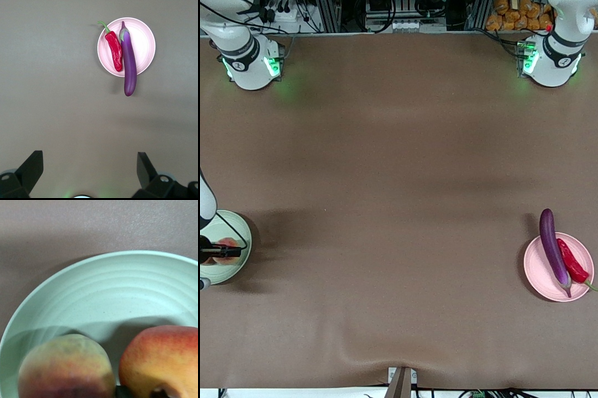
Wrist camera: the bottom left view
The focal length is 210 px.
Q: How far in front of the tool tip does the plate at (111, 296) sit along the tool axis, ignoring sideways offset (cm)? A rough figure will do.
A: 2 centimetres more.
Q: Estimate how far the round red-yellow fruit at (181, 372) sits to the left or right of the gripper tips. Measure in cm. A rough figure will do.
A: Something like 8 centimetres right.
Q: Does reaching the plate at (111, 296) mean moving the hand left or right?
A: Right!
